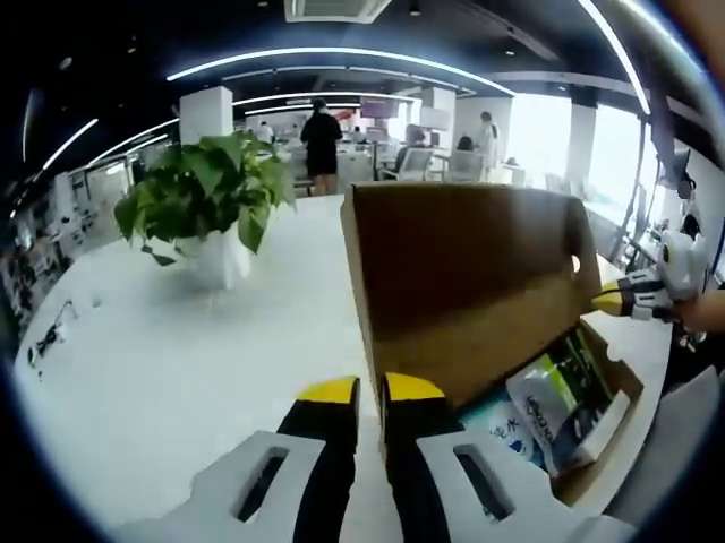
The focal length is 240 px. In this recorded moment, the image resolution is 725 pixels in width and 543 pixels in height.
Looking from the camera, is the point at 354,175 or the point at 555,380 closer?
the point at 555,380

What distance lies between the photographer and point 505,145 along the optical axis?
429.3 cm

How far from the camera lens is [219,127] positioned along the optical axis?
3.54m

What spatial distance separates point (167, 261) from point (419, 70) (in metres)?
5.81

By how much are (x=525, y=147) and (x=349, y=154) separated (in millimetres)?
4015

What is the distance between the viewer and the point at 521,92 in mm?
3485

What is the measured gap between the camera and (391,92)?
5.26m

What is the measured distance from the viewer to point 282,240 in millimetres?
598

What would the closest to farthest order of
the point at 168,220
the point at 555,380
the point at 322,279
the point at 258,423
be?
the point at 555,380
the point at 258,423
the point at 168,220
the point at 322,279

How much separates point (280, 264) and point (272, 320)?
177 mm

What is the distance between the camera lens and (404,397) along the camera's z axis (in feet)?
0.28

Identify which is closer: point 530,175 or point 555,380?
point 555,380

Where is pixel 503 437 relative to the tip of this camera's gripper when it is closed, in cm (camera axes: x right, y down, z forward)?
(12.5, 10.5, 3.1)

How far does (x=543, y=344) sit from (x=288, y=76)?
6.18 m

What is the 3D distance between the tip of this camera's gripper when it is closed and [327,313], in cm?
25.7

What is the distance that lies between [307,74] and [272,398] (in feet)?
19.93

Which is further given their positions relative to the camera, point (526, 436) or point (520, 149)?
point (520, 149)

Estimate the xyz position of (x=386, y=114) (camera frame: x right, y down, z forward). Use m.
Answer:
(0.216, -2.151, 2.820)

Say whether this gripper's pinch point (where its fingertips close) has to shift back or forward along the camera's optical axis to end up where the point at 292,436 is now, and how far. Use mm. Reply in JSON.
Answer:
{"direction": "back", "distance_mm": 67}

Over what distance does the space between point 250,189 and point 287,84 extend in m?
6.18

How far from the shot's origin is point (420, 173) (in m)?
2.66

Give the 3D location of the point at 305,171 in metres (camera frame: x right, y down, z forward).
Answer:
(-0.819, -1.221, 2.717)

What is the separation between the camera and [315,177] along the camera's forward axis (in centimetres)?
259.1

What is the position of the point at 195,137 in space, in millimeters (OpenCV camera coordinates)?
(-3648, -2746, 3379)

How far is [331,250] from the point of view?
55.4cm

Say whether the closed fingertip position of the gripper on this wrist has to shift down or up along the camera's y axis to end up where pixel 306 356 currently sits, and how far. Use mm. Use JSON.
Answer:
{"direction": "down", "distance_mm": 66}

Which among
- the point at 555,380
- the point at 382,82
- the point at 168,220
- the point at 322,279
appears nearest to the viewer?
the point at 555,380
